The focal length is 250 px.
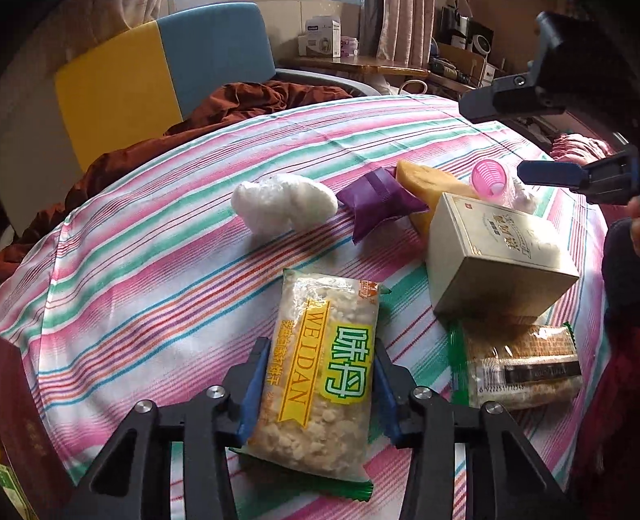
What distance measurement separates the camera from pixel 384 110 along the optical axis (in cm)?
37.1

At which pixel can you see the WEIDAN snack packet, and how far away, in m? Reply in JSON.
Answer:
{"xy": [319, 373], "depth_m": 0.091}

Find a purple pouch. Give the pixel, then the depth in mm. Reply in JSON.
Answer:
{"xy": [380, 199], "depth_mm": 159}

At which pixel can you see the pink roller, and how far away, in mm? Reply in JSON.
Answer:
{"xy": [490, 178], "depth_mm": 150}

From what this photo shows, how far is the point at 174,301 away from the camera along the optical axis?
13.6 centimetres

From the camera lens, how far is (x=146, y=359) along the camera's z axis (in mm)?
110

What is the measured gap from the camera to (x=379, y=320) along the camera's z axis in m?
0.132

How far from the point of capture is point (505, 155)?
0.308 meters

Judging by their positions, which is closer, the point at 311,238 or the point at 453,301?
the point at 453,301

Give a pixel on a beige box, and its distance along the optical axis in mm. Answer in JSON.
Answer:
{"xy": [498, 255], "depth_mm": 98}

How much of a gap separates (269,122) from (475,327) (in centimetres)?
35.0

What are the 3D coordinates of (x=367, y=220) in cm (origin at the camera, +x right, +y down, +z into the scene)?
(3.1, -2.6, 16.0)

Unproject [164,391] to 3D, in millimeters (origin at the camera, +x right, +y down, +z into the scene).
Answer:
(-83, 68, 100)

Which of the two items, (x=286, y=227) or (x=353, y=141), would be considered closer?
(x=286, y=227)

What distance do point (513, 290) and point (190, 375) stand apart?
17.6 centimetres

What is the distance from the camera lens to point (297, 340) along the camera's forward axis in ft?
0.332

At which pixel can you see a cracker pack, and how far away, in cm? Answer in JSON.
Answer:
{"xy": [519, 365], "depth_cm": 8.9}

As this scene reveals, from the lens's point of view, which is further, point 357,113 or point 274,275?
point 357,113

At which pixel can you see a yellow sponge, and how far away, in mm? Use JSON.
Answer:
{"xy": [433, 186], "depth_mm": 158}

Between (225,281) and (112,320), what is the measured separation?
3.60 inches

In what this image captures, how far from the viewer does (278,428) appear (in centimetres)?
7.6

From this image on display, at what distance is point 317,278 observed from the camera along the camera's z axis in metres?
0.124

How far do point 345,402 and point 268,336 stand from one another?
5.7 centimetres
